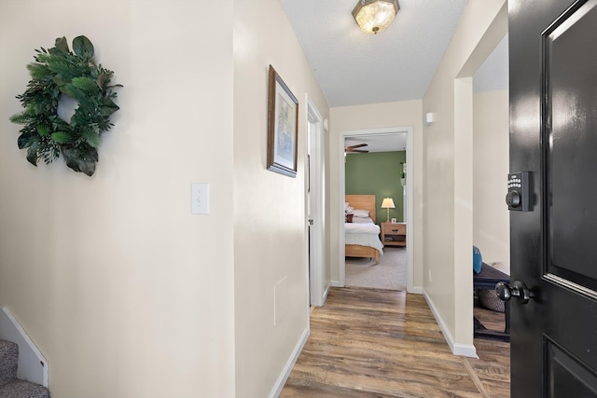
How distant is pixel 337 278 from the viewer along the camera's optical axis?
3678 millimetres

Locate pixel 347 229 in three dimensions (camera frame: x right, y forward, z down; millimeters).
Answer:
(855, 4879, 538)

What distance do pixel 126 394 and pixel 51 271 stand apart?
74 centimetres

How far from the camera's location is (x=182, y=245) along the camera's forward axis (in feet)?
3.99

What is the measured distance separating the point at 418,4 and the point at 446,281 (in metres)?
2.07

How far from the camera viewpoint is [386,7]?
5.49 ft

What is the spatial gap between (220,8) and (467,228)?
2.06 m

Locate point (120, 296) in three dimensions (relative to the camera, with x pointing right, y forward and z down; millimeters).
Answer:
(-845, 1329, 466)

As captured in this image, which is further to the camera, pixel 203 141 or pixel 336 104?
pixel 336 104

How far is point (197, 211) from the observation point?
119 centimetres

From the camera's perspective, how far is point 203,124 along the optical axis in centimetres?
119

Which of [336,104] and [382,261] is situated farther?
[382,261]

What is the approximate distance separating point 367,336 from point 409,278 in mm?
1388

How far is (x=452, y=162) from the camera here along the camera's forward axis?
2121 mm

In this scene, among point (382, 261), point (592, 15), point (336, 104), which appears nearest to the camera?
point (592, 15)

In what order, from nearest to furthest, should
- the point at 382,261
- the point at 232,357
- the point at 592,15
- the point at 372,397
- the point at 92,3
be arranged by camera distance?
the point at 592,15 < the point at 232,357 < the point at 92,3 < the point at 372,397 < the point at 382,261

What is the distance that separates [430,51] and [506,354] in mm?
2433

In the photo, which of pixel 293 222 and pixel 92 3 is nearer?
pixel 92 3

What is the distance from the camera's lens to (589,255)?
586mm

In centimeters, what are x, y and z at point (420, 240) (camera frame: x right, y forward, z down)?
(150, 345, 52)

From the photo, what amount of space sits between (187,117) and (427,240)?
2837mm

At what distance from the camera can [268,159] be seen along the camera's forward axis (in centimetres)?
152

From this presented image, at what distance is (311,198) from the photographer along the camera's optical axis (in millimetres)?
3070
